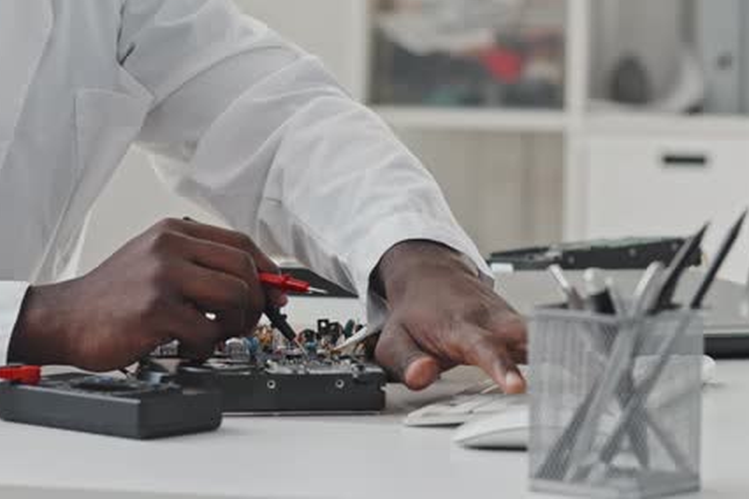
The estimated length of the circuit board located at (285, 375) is 0.14m.
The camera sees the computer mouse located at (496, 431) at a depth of 1.34m.
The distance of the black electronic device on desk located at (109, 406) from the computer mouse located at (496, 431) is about 0.20m.
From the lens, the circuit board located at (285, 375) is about 1.47m away.
